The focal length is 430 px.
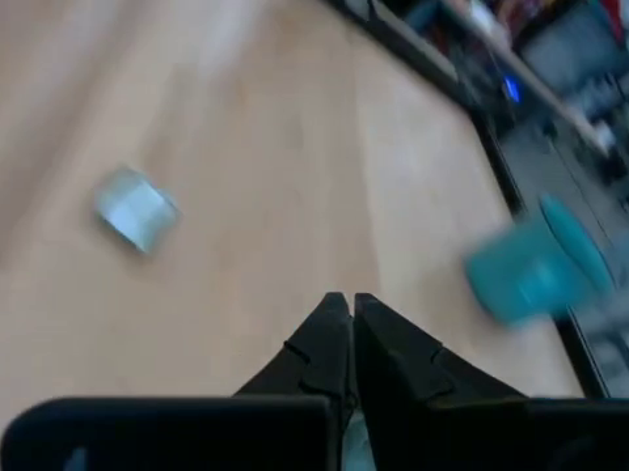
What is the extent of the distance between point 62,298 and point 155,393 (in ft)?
0.199

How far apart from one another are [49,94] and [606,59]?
9.043ft

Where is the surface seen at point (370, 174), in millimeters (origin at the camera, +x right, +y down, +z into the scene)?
(57, -63, 439)

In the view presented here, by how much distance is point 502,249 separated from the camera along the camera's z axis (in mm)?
416

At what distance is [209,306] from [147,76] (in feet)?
0.593

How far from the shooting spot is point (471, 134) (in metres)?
0.759

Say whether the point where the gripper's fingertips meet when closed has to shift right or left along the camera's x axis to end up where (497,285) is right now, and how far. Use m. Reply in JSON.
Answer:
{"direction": "right", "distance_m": 0.167}

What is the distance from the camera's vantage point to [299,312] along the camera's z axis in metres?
0.277

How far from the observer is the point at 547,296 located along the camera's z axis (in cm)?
37.9

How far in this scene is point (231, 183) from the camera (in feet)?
0.985

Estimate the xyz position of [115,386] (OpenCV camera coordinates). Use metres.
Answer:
(-0.088, 0.067, 0.184)

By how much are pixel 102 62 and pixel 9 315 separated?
0.618 ft

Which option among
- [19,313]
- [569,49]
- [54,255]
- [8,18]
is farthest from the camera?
[569,49]

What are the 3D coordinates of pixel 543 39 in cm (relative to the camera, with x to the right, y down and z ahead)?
(117.3, -100.6, 218.0)

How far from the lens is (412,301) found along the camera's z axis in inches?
14.36

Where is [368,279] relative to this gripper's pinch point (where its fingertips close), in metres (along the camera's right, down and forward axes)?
(0.035, 0.017, 0.233)

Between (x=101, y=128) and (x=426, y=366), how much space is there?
0.253m

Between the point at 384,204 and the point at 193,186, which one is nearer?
the point at 193,186

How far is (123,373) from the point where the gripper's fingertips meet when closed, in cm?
13.2

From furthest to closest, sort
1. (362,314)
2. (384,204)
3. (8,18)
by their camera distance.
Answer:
(384,204) > (8,18) > (362,314)

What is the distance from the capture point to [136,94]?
0.942ft

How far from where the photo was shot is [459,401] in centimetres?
5.6

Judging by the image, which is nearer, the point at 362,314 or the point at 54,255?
the point at 362,314

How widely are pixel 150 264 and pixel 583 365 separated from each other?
48.0 centimetres

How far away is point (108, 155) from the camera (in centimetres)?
24.6

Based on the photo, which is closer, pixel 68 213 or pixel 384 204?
pixel 68 213

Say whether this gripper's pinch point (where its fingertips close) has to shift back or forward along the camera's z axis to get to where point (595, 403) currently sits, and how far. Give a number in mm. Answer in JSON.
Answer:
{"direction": "back", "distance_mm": 74}
